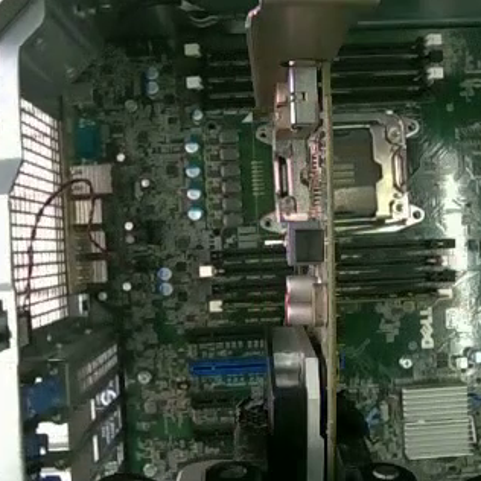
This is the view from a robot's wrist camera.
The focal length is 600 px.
Find a socket and give the pixel.
column 378, row 172

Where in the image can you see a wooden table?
Not in view.

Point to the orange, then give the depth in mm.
Orange not found.

is there a small silver heatsink here
(Y/N)
Y.

